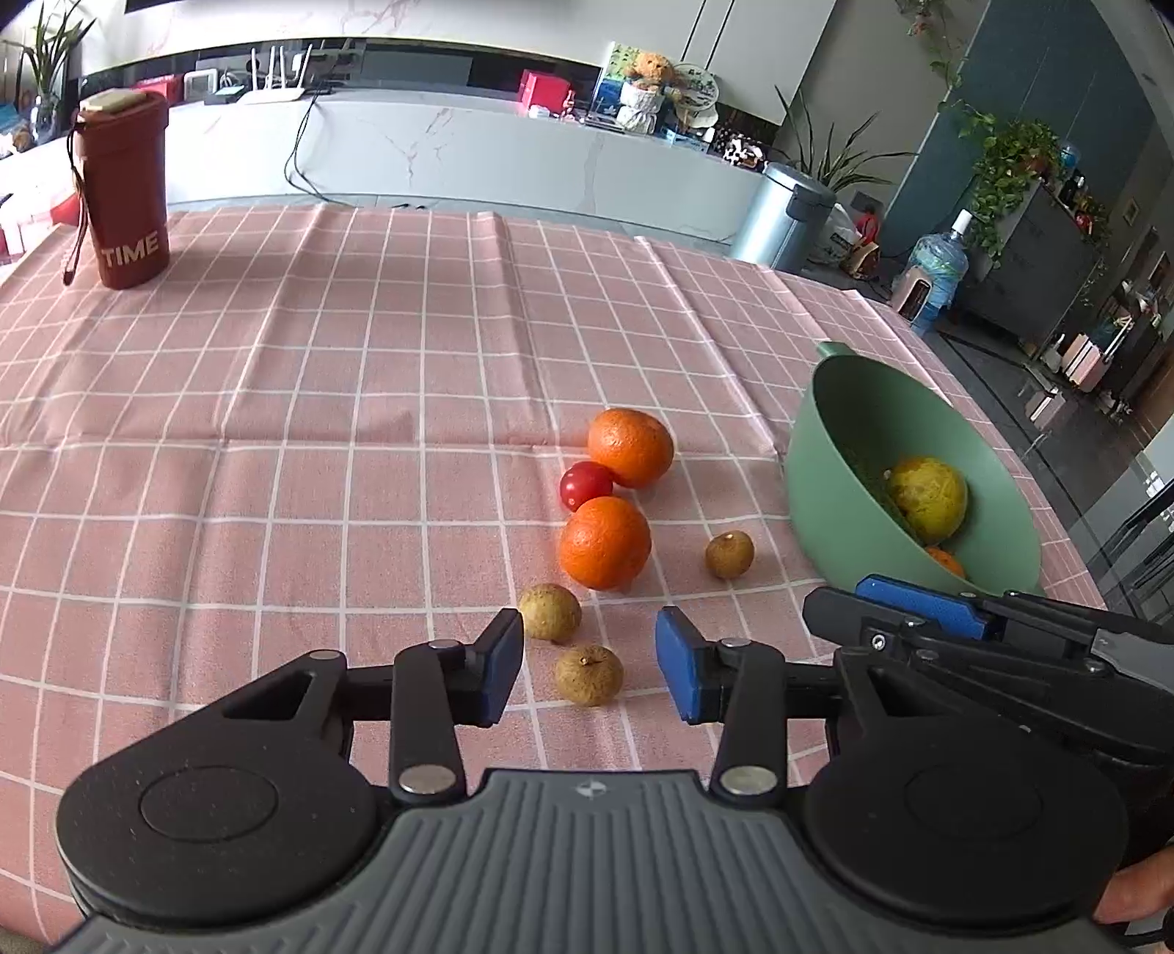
Moving at the same steady speed straight from the camera, which could the gripper reach first, the small brownish-yellow fruit at (588,674) or the yellow fruit at (927,488)?
The small brownish-yellow fruit.
If a sensor reports each object's distance from the lens in meters, which reading would be lower, the yellow fruit at (927,488) or the small brownish-yellow fruit at (588,674)?
The small brownish-yellow fruit.
If the small brownish-yellow fruit at (588,674) is dragged toward the yellow fruit at (927,488), which side of the small brownish-yellow fruit at (588,674) trails, right or left?
Left.
With the camera turned upside down around its lens axis, which side of the yellow fruit at (927,488) would the cherry tomato at (585,481) be on, left or right?
Right.
